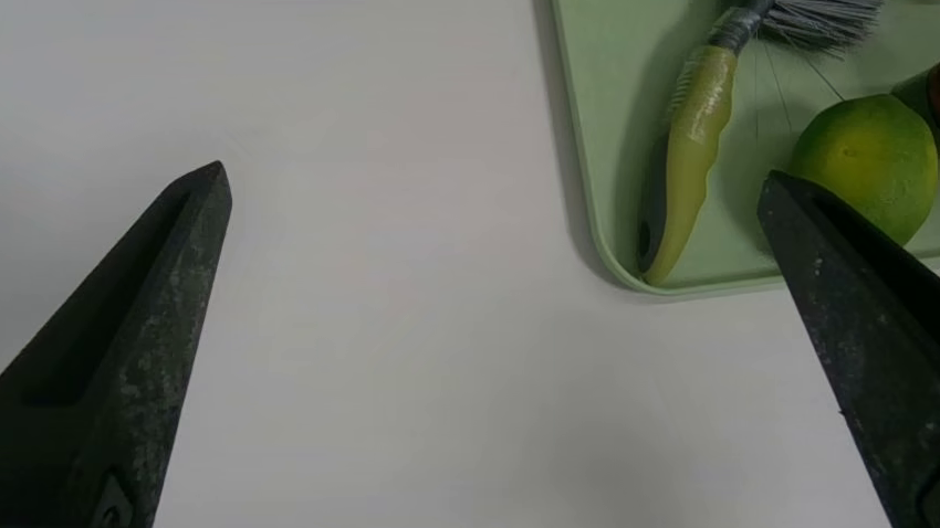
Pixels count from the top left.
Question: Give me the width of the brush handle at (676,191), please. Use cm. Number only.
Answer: 2.6

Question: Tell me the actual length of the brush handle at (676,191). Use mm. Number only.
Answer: 116

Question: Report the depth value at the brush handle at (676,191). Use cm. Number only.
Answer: 31.9

